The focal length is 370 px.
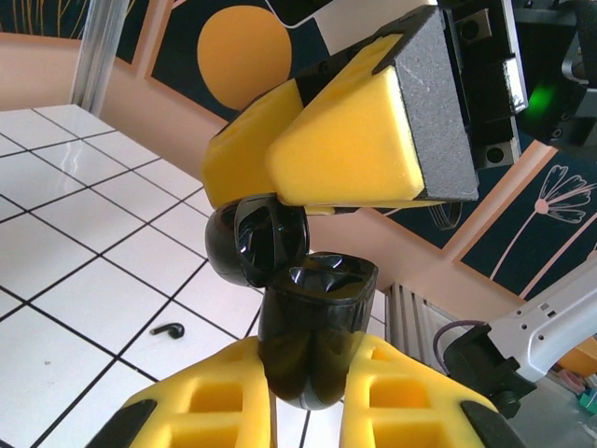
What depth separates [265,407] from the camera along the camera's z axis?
0.201ft

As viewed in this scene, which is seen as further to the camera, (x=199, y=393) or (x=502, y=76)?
(x=502, y=76)

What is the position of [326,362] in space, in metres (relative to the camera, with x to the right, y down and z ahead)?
(0.006, 0.026, 0.071)

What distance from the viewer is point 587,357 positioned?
2.265 ft

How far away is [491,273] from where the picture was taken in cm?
72.1

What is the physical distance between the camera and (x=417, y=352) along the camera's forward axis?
603 millimetres

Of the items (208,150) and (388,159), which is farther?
(208,150)

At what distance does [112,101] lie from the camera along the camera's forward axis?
738 mm

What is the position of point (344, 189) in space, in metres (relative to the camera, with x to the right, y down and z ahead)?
(0.012, -0.009, 0.093)

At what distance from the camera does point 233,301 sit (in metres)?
0.485

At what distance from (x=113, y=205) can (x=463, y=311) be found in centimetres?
68.6

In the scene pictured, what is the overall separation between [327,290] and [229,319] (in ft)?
1.333

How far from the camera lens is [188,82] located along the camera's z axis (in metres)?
0.696

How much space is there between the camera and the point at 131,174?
0.607 m

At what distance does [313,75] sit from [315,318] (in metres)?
0.119

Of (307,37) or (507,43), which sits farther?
(307,37)

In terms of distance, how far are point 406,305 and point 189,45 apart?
63.4 cm
